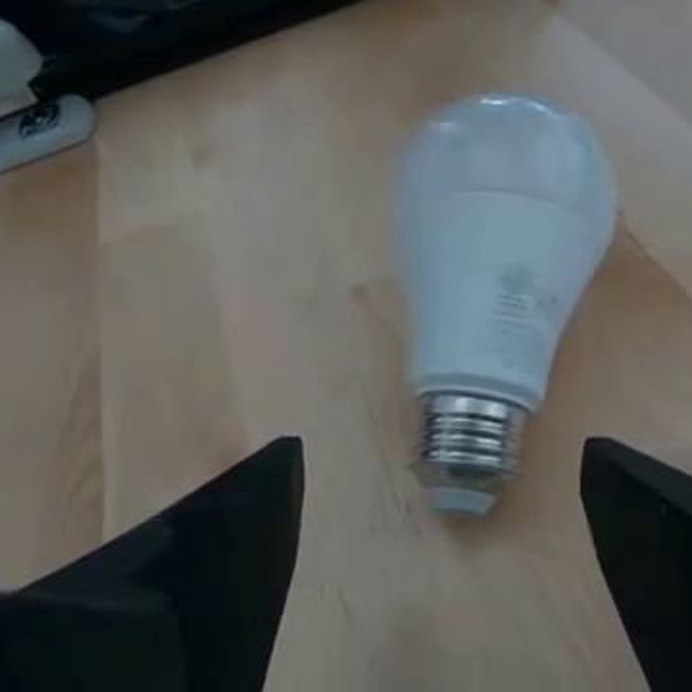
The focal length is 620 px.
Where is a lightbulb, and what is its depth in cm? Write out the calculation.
Position in the image: (500, 289)
Opposite edges: (505, 95), (505, 483)
Apparent size = 483 − 95 = 388 px
Real size ≈ 9.6 cm
Distance = focal length × real size ÷ apparent size = 620 × 9.6 ÷ 388 = 15.3 cm
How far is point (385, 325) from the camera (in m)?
0.188
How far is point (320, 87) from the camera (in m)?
0.279
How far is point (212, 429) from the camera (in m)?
0.178
